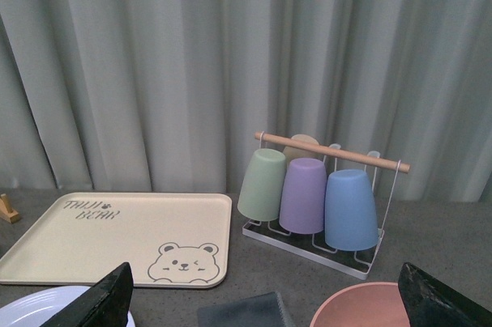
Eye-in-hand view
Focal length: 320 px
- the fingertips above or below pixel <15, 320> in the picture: Above.
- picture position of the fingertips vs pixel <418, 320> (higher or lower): Higher.
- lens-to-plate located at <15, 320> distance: 41 cm.
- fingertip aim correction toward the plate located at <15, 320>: Left 29 cm and down 28 cm.
